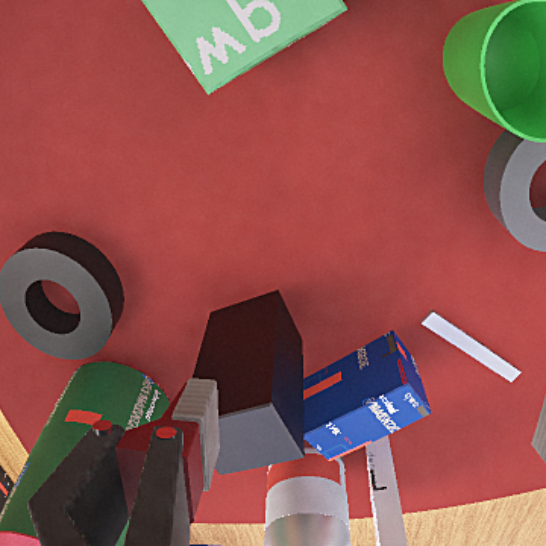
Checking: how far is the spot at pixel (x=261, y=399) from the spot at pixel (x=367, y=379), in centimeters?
7.4
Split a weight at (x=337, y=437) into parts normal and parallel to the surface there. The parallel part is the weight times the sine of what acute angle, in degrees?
0
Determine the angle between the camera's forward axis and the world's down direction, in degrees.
29
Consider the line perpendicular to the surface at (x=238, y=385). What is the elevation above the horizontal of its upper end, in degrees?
0
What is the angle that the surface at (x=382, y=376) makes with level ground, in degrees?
90
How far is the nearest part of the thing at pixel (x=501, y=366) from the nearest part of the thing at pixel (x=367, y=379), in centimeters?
1.4
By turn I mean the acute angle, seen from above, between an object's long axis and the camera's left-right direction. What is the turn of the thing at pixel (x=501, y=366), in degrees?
33
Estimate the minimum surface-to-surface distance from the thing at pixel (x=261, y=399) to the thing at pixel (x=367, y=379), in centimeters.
2.2
